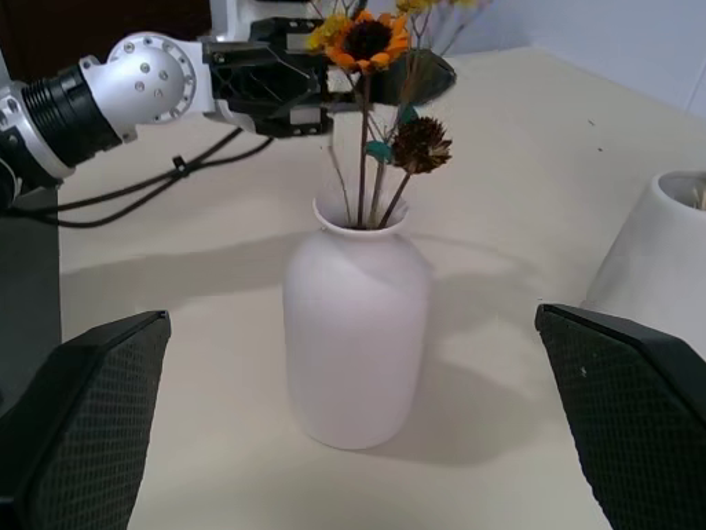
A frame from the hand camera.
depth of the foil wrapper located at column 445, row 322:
not found
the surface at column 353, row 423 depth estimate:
29 cm
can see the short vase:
yes
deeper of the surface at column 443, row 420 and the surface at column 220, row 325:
the surface at column 220, row 325
